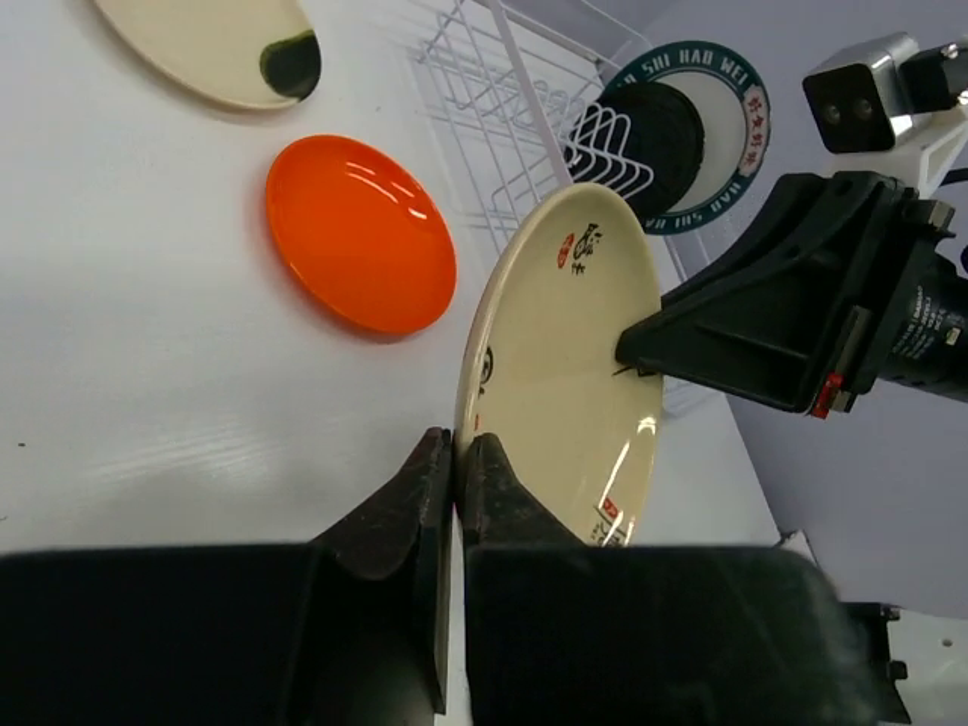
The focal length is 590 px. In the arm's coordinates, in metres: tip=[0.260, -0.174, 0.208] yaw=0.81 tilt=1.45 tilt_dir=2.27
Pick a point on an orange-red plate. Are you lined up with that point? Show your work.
Orange-red plate: pixel (360, 235)
Going straight down, the gripper lands at: (196, 559)
Error right in the image ≈ 0.055 m
Error up in the image ≈ 0.226 m
Image right, in the arm's axes = (cos(yaw), sin(yaw)) = (cos(0.81), sin(0.81)) = (0.689, 0.724)
Image up, in the arm's axes = (-sin(yaw), cos(yaw)) = (-0.724, 0.689)
Move = error right × image right + error up × image up = 0.055 × (0.689, 0.724) + 0.226 × (-0.724, 0.689) = (-0.126, 0.196) m
Target = tip + move = (0.260, -0.174) + (-0.126, 0.196) = (0.134, 0.022) m
Length of the move = √((-0.126)² + 0.196²) = 0.233 m
Lined up (within 0.02 m)? 0.233 ≥ 0.02, so no
